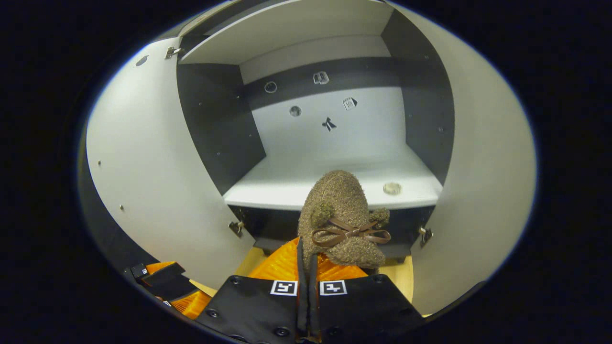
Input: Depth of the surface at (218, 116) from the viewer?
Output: Roughly 13.3in.
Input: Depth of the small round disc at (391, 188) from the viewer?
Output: Roughly 9.6in.
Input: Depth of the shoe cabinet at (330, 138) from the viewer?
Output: Roughly 18.4in.
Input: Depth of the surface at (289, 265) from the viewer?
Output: Roughly 3.6in.
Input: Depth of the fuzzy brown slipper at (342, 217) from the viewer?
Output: Roughly 4.8in.
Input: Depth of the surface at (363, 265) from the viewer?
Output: Roughly 3.6in.
